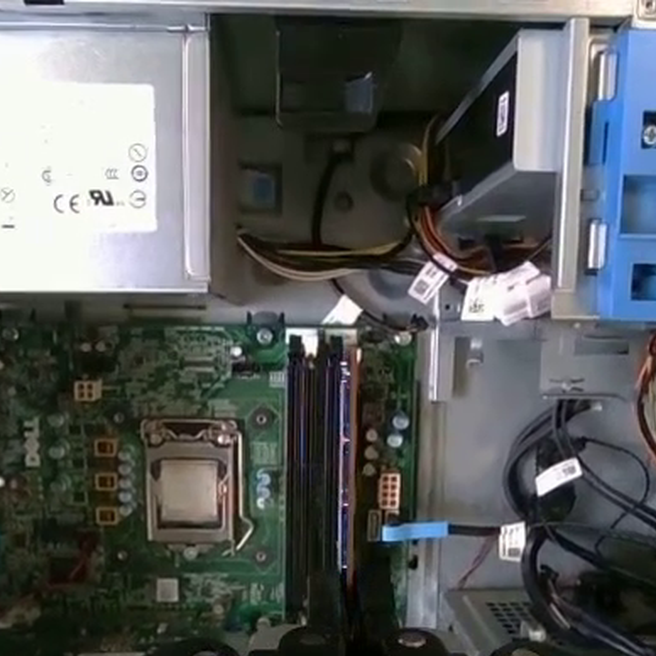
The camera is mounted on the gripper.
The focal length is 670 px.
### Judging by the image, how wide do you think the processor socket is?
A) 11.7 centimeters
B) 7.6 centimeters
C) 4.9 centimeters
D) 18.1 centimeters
C

